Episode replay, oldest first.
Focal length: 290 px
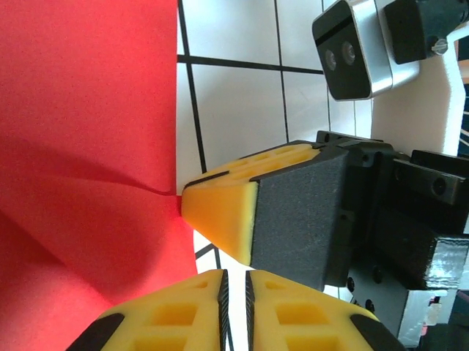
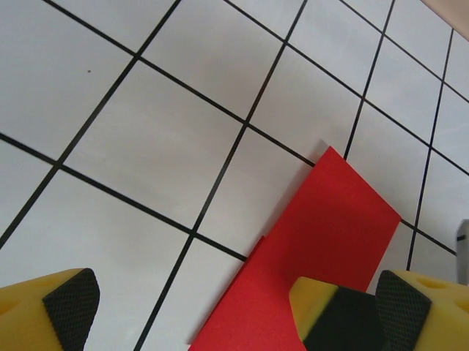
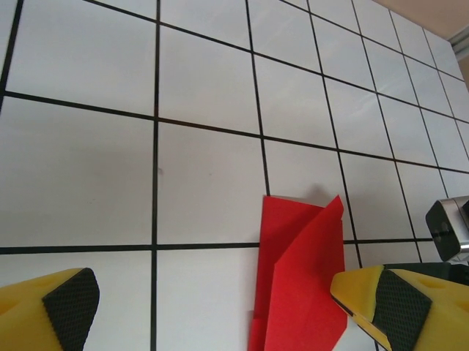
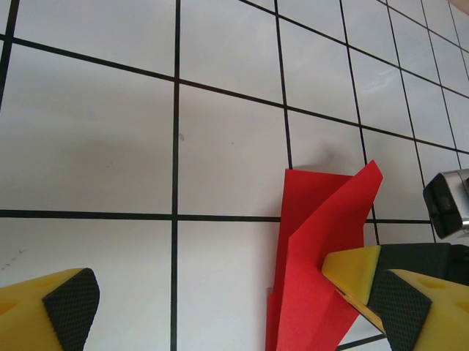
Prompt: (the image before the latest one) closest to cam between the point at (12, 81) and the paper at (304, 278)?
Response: the point at (12, 81)

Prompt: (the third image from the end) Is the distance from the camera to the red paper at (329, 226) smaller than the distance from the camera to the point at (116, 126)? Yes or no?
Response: no

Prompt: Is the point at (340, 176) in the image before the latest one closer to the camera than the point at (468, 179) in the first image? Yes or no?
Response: no

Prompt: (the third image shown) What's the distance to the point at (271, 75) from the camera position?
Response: 309 mm

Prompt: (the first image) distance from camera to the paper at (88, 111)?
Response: 106 mm

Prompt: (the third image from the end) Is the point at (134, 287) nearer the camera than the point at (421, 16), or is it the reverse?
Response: the point at (134, 287)

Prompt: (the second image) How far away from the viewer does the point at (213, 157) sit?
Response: 225 mm

